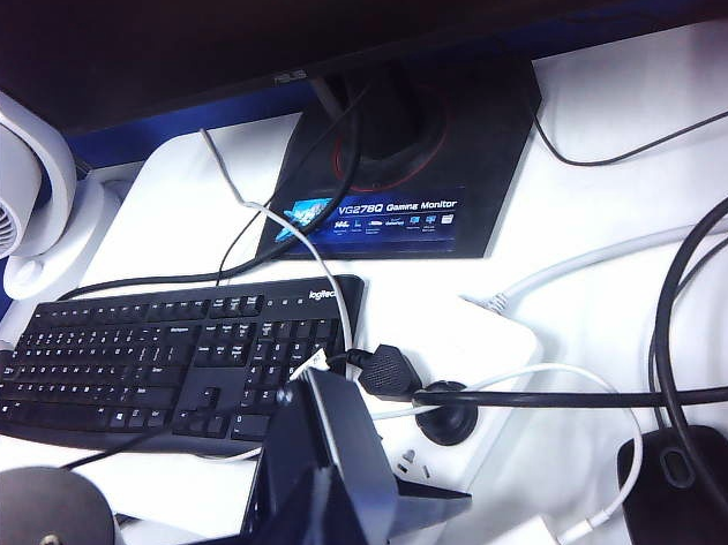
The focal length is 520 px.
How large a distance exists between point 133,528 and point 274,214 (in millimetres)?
316

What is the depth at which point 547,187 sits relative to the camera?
0.395m

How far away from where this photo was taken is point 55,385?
21.32 inches

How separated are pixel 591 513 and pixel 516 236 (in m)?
0.188

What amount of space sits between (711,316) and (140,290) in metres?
0.529

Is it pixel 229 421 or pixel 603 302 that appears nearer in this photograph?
pixel 603 302

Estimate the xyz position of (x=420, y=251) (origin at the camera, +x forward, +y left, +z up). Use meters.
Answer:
(0.415, -0.045, 0.017)

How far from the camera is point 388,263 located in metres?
0.435

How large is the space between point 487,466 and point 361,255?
0.652 feet

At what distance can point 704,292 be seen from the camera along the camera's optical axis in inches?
12.05

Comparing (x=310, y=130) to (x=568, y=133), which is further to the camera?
(x=310, y=130)

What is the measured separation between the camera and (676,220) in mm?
334

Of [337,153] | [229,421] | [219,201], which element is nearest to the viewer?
[229,421]

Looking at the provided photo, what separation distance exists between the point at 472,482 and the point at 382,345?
9.7 cm

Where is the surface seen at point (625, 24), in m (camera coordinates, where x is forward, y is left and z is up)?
(0.423, -0.212, 0.201)

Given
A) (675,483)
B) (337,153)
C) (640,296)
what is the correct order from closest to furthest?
1. (675,483)
2. (640,296)
3. (337,153)

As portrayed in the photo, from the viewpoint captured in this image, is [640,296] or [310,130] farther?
[310,130]

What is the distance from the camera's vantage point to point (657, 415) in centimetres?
28.5

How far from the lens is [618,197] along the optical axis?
0.362 m

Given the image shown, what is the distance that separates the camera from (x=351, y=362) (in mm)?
362

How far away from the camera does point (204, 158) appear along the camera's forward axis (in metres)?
0.666

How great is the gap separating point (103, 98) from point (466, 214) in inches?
13.06

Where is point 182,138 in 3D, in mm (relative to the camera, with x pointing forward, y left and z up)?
(722, 248, 183)
